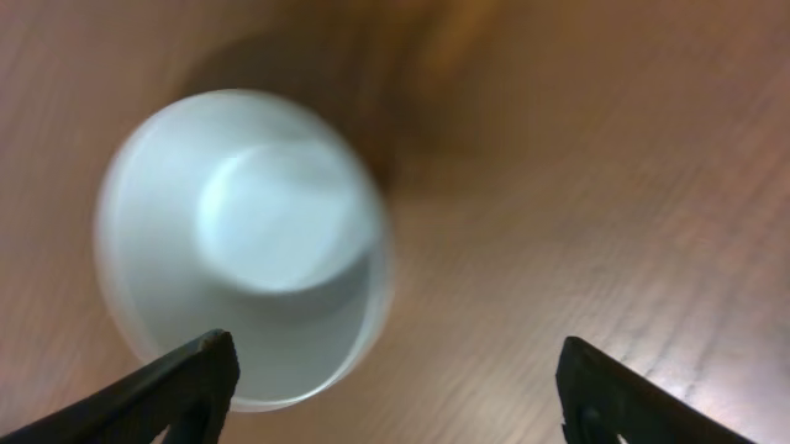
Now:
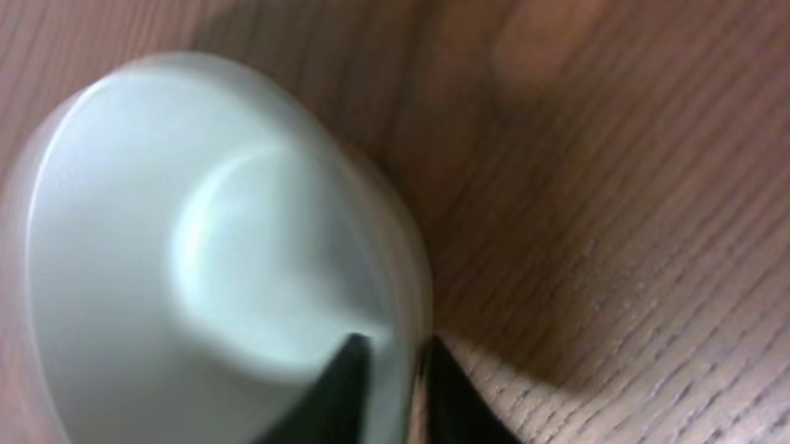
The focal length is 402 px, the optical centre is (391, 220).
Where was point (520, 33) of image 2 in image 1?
[409, 73]
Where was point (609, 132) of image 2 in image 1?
[460, 129]
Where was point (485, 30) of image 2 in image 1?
[389, 70]
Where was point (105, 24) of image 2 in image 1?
[93, 52]
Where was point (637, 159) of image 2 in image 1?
[475, 144]
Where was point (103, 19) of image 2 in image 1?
[90, 47]
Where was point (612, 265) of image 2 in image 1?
[467, 204]
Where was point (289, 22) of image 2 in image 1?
[257, 59]
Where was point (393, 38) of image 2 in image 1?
[332, 73]
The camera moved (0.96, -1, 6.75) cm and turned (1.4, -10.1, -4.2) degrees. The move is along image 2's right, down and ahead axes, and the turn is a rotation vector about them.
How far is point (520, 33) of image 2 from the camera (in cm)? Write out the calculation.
Match in image 1: (409, 73)
Lens distortion: small
Without the rotation = (409, 73) rotated by (-1.4, 10.1, 4.2) degrees = (491, 85)
Parallax in y = 85 - 33 = 52 px
Pixels from centre = 85 - 220 = -135 px
Depth = (focal length × move down - pixels from centre × move ahead) / parallax = (402 × (-1) - (-135) × 6.75) / 52 = (-402 - (-911.25)) / 52 = 509.25 / 52 = 9.8 cm
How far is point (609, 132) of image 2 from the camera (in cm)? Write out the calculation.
Match in image 1: (460, 129)
Lens distortion: small
Without the rotation = (460, 129) rotated by (-1.4, 10.1, 4.2) degrees = (542, 143)
Parallax in x = 542 - 609 = -67 px
Pixels from centre = 542 - 391 = 151 px
Depth = (focal length × move right - pixels from centre × move ahead) / parallax = (402 × 0.96 - 151 × 6.75) / (-67) = (385.92 - 1019.25) / (-67) = -633.33 / (-67) = 9.5 cm
